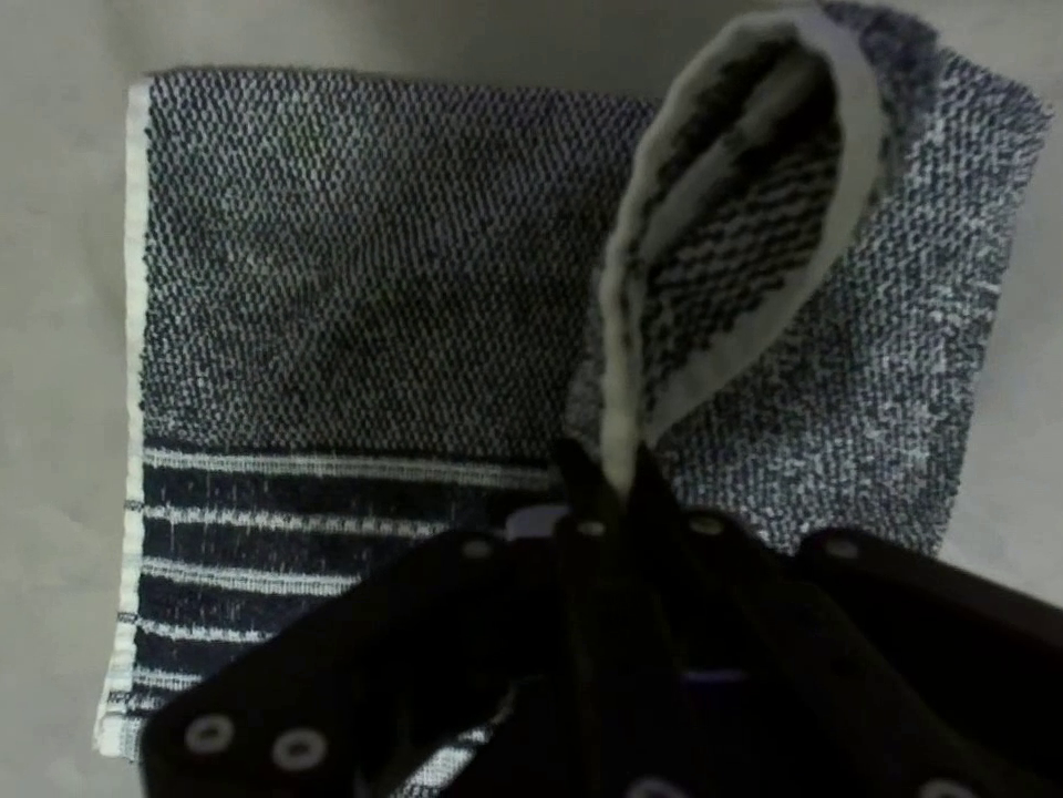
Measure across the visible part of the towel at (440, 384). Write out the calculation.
Actual size: about 26.4 cm
Edges: (129, 416), (989, 330)
Size in pixels = sqrt((989 - 129)^2 + (416 - 330)^2) = 864 px
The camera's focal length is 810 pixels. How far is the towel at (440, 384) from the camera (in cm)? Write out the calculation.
Depth = focal length * actual size / size in pixels = 810 * 26.4 / 864 = 24.8 cm
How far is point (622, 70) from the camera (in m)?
0.250
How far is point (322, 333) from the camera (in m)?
0.253
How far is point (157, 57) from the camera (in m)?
0.262
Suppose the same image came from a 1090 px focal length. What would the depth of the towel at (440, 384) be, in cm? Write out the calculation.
Depth = focal length * actual size / size in pixels = 1090 * 26.4 / 864 = 33.3 cm
